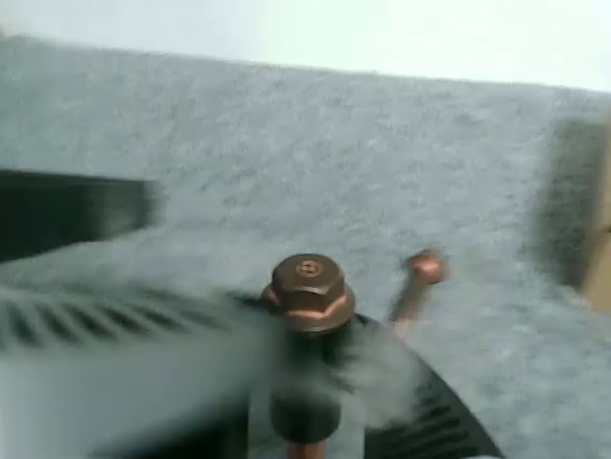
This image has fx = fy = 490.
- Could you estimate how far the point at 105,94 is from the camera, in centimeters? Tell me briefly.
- The point at 105,94 is at a depth of 53.7 centimeters.
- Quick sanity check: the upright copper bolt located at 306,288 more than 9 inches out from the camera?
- No.
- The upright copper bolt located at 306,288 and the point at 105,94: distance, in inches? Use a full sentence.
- The straight-line distance between the upright copper bolt located at 306,288 and the point at 105,94 is 19.9 inches.
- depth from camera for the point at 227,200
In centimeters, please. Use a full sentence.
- Seen from the camera, the point at 227,200 lies at a depth of 35.4 centimeters.
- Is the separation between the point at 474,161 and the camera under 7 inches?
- No.
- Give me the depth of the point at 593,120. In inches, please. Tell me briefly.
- The point at 593,120 sits 15.5 inches from the camera.
